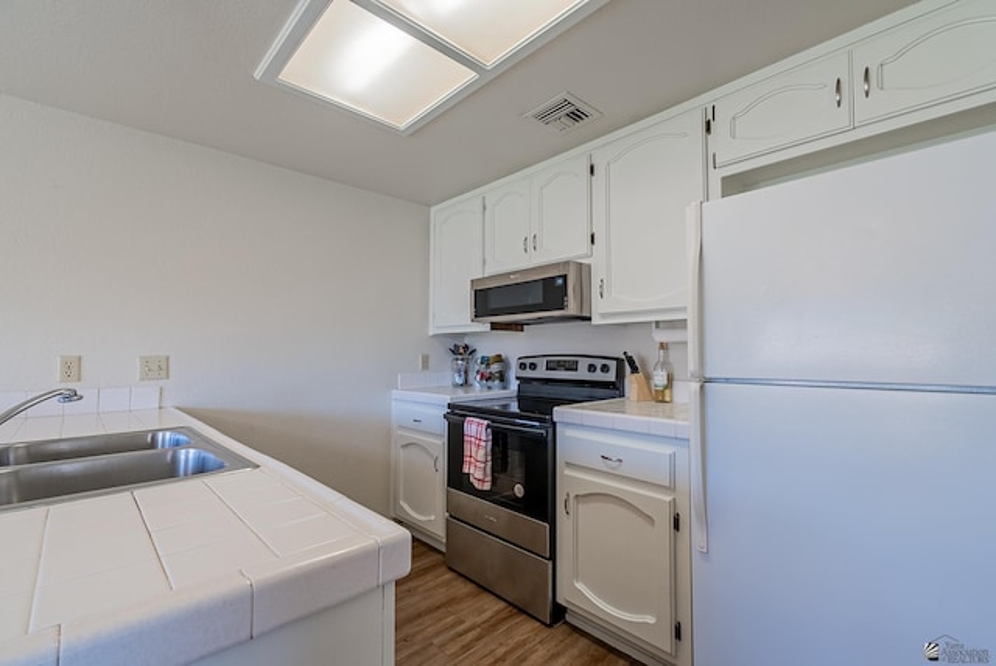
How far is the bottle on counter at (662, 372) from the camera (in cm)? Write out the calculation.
Edge pixels: (662, 342), (662, 403)
Actual span ~ 27.5 cm
Apparent span = 403 - 342 = 61 px
Focal length ~ 450 px
Distance from the camera = focal length * actual span / apparent span = 450 * 27.5 / 61 = 202.9 cm
